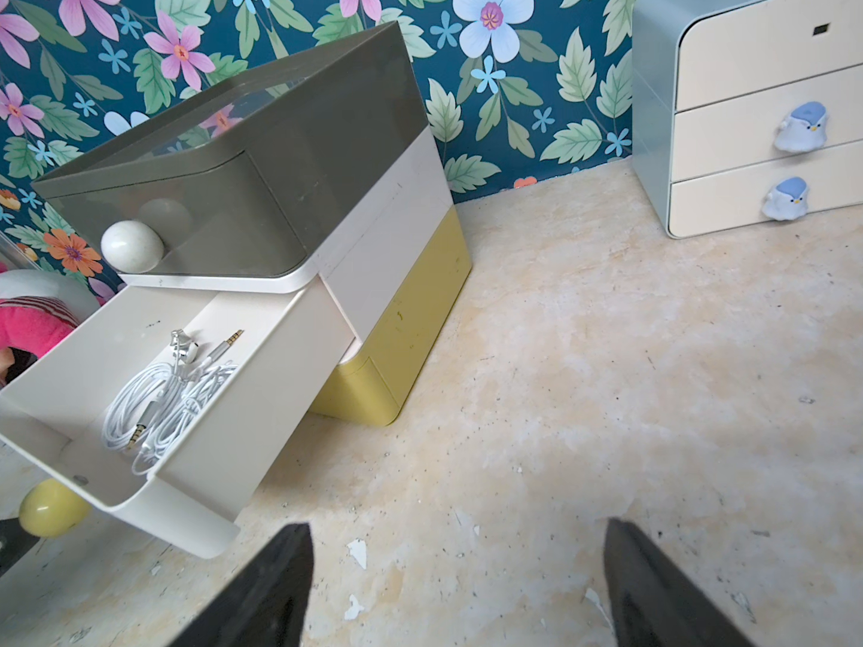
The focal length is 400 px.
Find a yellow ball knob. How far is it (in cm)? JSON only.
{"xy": [55, 510], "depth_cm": 20.7}
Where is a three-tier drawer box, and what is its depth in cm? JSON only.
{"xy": [793, 64], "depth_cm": 27.9}
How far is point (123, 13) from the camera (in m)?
0.46
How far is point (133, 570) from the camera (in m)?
0.30
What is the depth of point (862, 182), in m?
0.33
